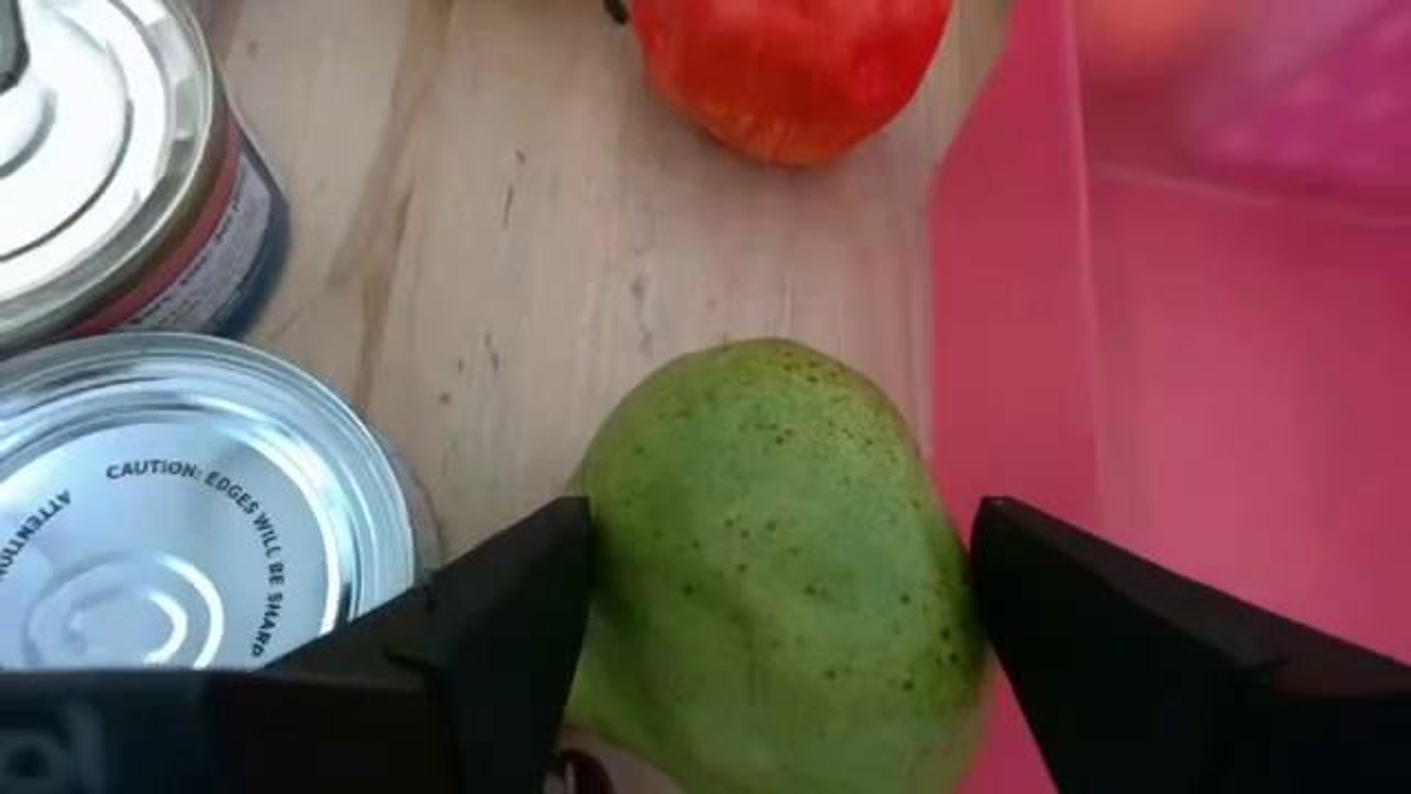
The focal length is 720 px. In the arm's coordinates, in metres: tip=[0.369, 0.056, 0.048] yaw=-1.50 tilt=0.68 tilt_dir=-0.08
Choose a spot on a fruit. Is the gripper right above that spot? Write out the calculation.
Fruit: pixel (781, 669)
Spot straight below the gripper: (777, 521)
Offset right in the image ≈ -0.003 m
Offset up in the image ≈ -0.020 m
Image right, in the arm's axes = (cos(yaw), sin(yaw)) = (cos(-1.50), sin(-1.50)) = (0.071, -0.997)
Image up, in the arm's axes = (-sin(yaw), cos(yaw)) = (0.997, 0.071)
Move = offset right · image right + offset up · image up = -0.003 · (0.071, -0.997) + (-0.020) · (0.997, 0.071) = (-0.020, 0.002) m
Target = tip + move = (0.369, 0.056) + (-0.020, 0.002) = (0.349, 0.058) m
Length of the move = √((-0.020)² + 0.002²) = 0.02010 m
Lined up (within 0.02 m)? 0.02010 ≥ 0.02, so no
